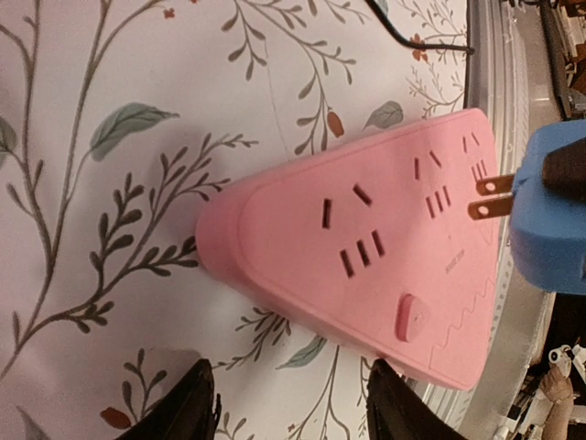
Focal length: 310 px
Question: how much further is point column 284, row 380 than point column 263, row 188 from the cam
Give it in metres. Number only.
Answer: 0.05

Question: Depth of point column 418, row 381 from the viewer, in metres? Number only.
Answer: 0.19

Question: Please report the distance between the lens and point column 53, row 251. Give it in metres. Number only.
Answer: 0.07

